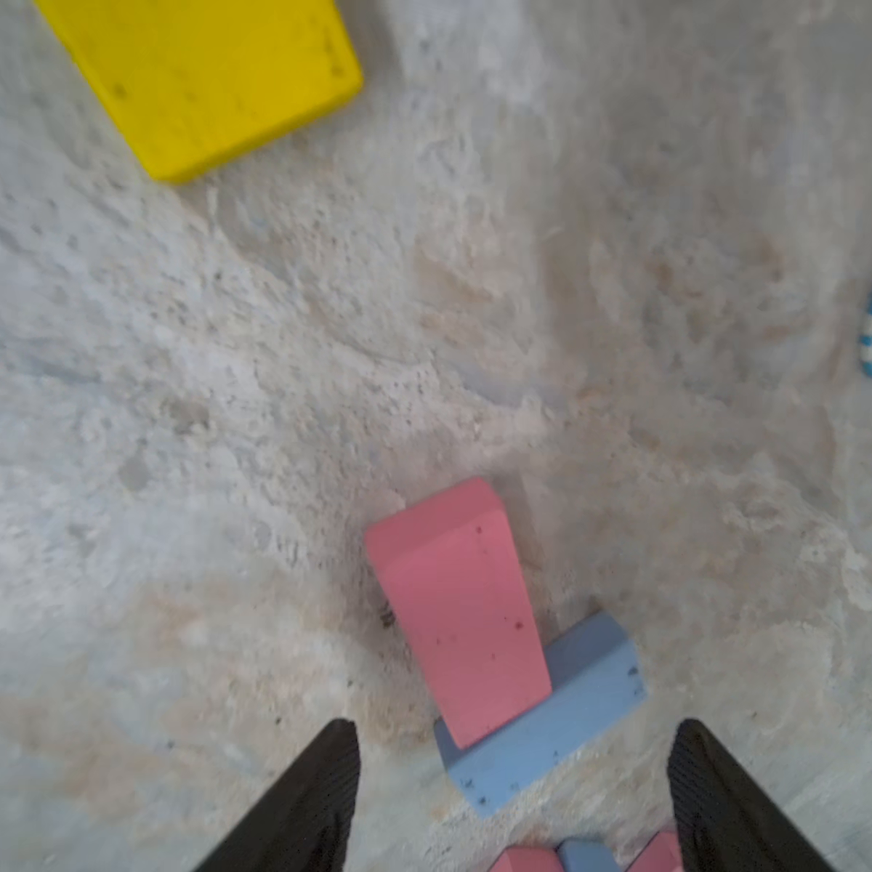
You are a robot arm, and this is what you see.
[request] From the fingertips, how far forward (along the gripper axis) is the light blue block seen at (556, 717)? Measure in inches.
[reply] about 1.1 inches
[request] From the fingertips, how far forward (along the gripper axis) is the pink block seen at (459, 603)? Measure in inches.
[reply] about 0.7 inches
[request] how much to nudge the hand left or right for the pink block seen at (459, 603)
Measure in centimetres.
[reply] left by 1.1 centimetres
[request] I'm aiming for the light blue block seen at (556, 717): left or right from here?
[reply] right
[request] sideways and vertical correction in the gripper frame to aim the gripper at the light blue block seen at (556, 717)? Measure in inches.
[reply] right by 0.5 inches, down by 1.2 inches
